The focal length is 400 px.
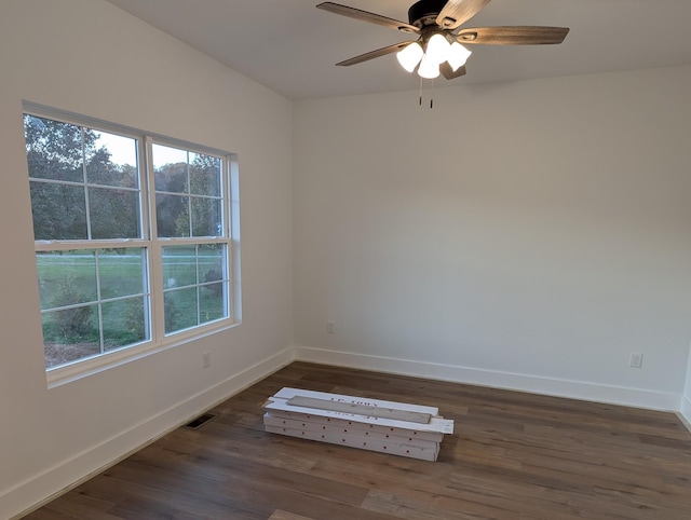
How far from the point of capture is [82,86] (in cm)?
211

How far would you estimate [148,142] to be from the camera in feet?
8.43

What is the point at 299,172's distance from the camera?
4086 mm

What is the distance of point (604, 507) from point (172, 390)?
265 cm

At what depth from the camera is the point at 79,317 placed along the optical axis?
2.25 m

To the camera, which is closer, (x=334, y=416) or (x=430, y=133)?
(x=334, y=416)

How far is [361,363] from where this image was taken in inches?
158

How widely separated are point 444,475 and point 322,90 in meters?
3.20

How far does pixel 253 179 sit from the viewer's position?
351 centimetres

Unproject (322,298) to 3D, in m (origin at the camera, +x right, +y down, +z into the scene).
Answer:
(-0.24, 0.40, 4.12)

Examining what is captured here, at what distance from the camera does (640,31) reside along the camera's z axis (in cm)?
241

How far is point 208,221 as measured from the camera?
3.22m

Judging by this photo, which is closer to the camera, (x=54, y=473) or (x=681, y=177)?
(x=54, y=473)

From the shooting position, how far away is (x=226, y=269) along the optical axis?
3.39 m

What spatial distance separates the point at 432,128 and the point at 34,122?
2869 millimetres

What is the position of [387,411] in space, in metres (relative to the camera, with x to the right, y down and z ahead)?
(0.28, 1.02, 2.67)

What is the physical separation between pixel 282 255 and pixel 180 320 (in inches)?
51.1

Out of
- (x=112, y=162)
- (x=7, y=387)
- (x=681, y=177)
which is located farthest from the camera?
(x=681, y=177)

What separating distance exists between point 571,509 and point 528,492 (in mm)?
204

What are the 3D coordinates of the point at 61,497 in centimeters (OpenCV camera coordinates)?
(-145, 122, 203)

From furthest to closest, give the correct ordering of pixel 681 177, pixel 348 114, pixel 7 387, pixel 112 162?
pixel 348 114 → pixel 681 177 → pixel 112 162 → pixel 7 387

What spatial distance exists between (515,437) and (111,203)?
3.01 meters

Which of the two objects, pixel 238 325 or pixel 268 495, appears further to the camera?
pixel 238 325
